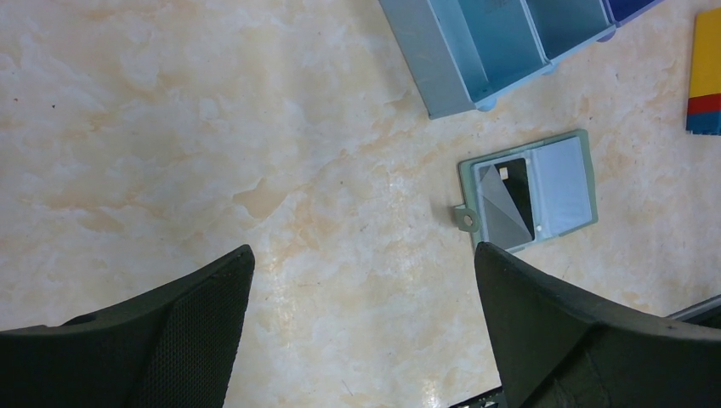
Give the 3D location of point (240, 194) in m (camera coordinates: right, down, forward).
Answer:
(-0.101, -0.008, 0.293)

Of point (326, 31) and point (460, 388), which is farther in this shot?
point (460, 388)

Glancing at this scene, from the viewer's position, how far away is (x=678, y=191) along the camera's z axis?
45.1 cm

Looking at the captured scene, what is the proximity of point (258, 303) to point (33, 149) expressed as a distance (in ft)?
0.630

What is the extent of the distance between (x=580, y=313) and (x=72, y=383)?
0.312 ft

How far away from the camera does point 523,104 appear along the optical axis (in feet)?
1.211

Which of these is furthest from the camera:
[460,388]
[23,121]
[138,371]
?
[460,388]

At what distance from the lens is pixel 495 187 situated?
0.352 meters

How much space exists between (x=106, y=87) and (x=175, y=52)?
0.054 m

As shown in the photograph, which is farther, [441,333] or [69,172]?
[441,333]

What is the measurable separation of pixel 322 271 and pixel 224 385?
0.666 feet

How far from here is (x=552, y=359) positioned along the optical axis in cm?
8.8

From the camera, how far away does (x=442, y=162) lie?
0.346 m

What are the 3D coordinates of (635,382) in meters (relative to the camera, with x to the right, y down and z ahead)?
(0.045, 0.030, 0.061)

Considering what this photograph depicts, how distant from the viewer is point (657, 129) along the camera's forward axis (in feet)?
1.412

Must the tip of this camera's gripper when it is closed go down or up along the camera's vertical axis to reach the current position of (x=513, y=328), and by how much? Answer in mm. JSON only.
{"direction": "down", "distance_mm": 18}

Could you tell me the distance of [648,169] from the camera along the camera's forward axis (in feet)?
1.414

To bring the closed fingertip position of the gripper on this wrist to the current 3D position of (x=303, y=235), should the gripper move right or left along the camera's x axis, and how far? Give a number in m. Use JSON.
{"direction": "left", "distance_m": 0.054}

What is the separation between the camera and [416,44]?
295 millimetres

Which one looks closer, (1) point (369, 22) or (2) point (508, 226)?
(1) point (369, 22)

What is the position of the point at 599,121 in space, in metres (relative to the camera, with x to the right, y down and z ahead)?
(0.258, -0.092, 0.402)

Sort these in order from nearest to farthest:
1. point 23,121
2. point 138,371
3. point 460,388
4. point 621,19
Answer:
point 138,371 → point 23,121 → point 621,19 → point 460,388

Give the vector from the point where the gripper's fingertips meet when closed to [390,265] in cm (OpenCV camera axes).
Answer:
(2.2, 3.7, 18.9)

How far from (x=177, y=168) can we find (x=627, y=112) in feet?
1.533

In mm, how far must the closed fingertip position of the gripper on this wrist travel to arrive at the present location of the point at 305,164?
174

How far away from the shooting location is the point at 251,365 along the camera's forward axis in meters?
0.306

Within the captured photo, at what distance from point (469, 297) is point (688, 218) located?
1.072 feet
